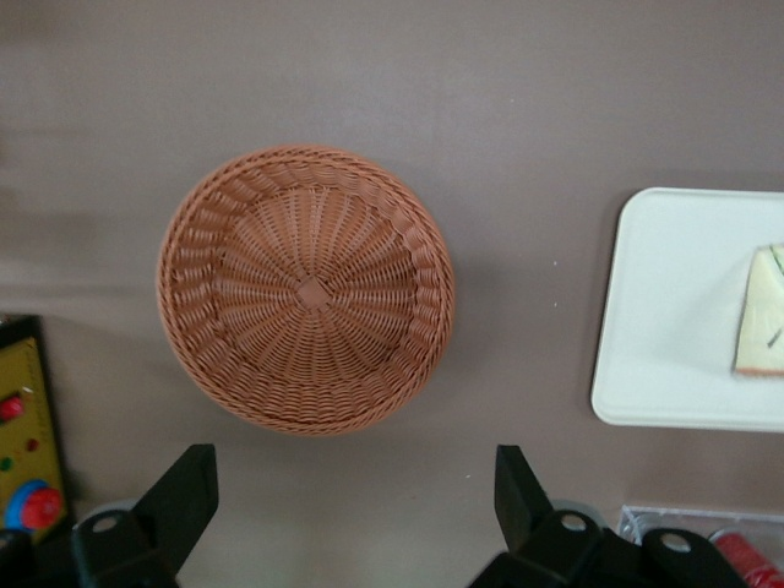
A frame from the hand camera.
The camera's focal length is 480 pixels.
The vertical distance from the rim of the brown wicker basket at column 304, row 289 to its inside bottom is 0.044m.
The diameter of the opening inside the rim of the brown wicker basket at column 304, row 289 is 0.274m.
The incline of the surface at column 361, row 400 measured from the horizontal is 63 deg.
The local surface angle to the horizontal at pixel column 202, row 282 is 54 deg.
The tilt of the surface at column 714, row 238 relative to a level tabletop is 0 deg.
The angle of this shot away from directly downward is 14 deg.
